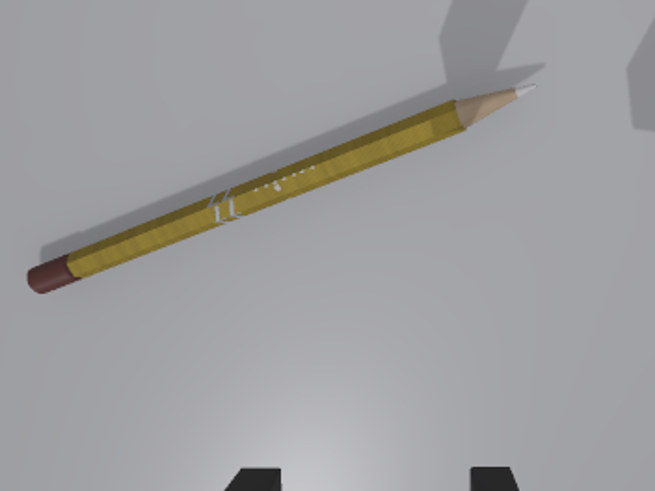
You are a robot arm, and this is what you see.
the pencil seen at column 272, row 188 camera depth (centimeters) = 19
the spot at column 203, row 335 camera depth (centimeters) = 22
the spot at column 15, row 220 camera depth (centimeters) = 22
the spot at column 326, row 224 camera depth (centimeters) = 20
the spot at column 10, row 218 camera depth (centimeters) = 22
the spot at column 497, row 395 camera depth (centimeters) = 20
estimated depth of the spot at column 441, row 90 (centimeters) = 18
